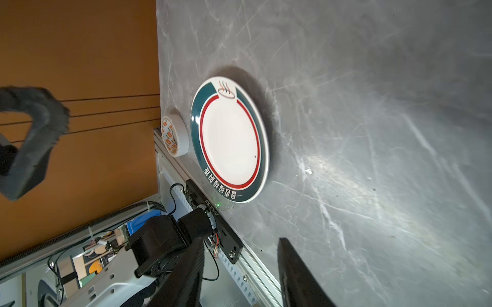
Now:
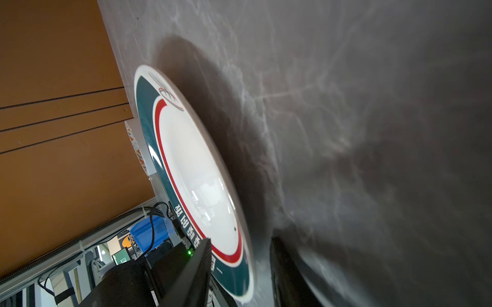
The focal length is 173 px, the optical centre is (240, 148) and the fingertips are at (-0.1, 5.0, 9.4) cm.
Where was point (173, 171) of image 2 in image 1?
[207, 143]
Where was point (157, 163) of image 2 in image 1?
[195, 138]
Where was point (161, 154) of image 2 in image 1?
[199, 133]
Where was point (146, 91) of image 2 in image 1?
[208, 90]
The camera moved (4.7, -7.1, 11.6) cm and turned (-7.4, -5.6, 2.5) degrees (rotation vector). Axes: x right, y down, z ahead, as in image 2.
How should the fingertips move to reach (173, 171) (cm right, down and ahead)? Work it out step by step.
Match in image 1: (207, 143)
Lens distortion: small
Corrected for the turn = (207, 143) rotated by (7.4, 5.6, -2.5) degrees = (223, 122)
Parallax in x = 223 - 173 = 50 px
Pixels from centre = 223 - 240 = -17 px
Depth = (focal length * move right - pixels from centre * move ahead) / parallax = (173 * 4.7 - (-17) * 11.6) / 50 = (813.1 - (-197.2)) / 50 = 1010.3 / 50 = 20.2 cm
Right of the camera ≈ -7.8 cm
Down from the camera ≈ 2.5 cm
From the fingertips = (right, down, depth) - fingertips = (-7.8, 2.5, 20.2) - (-0.1, 5.0, 9.4) = (-7.7, -2.5, 10.8) cm
Would closing now pinch that exact spot? no
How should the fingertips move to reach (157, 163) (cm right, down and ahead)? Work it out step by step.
Match in image 1: (195, 138)
Lens distortion: small
Corrected for the turn = (195, 138) rotated by (7.4, 5.6, -2.5) degrees = (211, 117)
Parallax in x = 211 - 157 = 54 px
Pixels from centre = 211 - 240 = -29 px
Depth = (focal length * move right - pixels from centre * move ahead) / parallax = (173 * 4.7 - (-29) * 11.6) / 54 = (813.1 - (-336.4)) / 54 = 1149.5 / 54 = 21.3 cm
Right of the camera = (x - centre x) * depth / focal length = (157 - 240) * 21.3 / 173 = -10.2 cm
Down from the camera = (y - centre y) * depth / focal length = (163 - 148) * 21.3 / 173 = 1.8 cm
From the fingertips = (right, down, depth) - fingertips = (-10.2, 1.8, 21.3) - (-0.1, 5.0, 9.4) = (-10.1, -3.2, 11.9) cm
Would closing now pinch that exact spot? no
